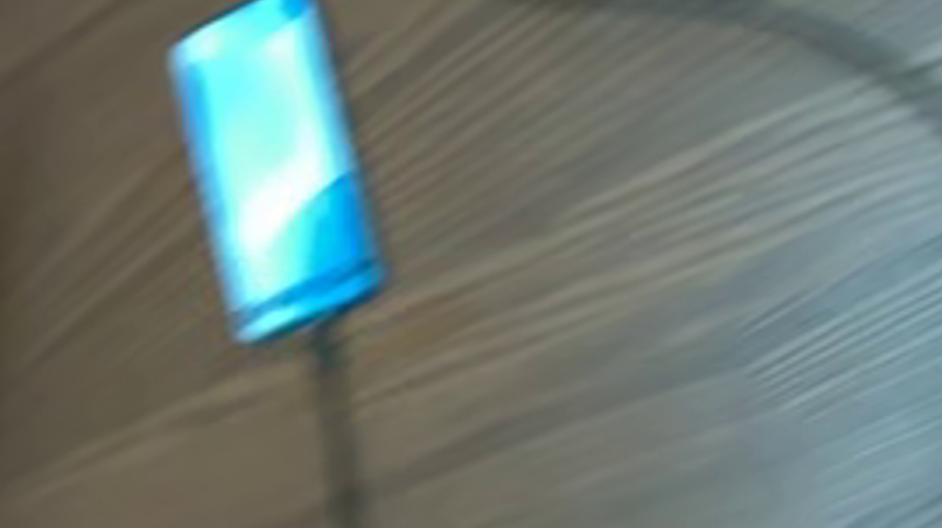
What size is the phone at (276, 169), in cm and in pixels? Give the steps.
Actual span ~ 15.8 cm
Endpoints: (236, 7), (313, 319)
Span in the image = sqrt((313 - 236)**2 + (319 - 7)**2) = 321 px
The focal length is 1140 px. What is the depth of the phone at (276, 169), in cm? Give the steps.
Distance = focal length * actual span / span in the image = 1140 * 15.8 / 321 = 56.1 cm
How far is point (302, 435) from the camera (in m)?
0.54
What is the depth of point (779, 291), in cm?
45.9
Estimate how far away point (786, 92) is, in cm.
46.1
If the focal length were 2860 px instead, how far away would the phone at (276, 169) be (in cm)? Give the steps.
Distance = focal length * actual span / span in the image = 2860 * 15.8 / 321 = 140.8 cm
